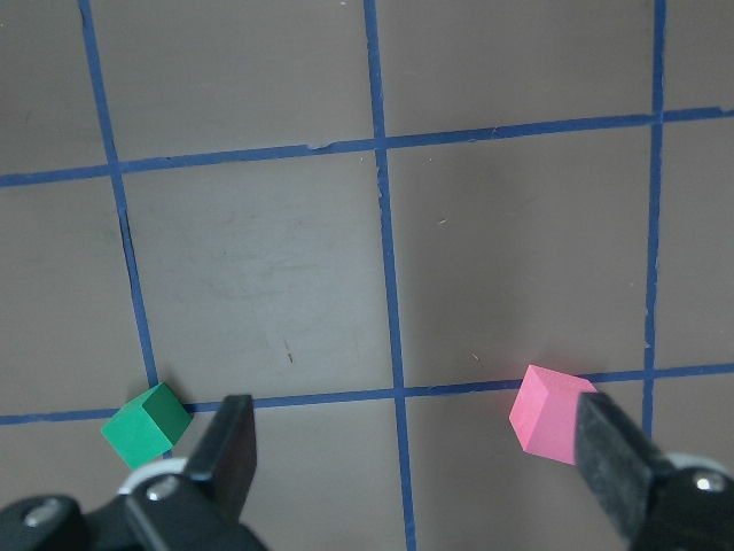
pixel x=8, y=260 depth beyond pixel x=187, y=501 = 40.3 centimetres.
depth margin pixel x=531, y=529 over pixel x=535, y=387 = 7.3 centimetres.
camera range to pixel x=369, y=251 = 49.2 centimetres.
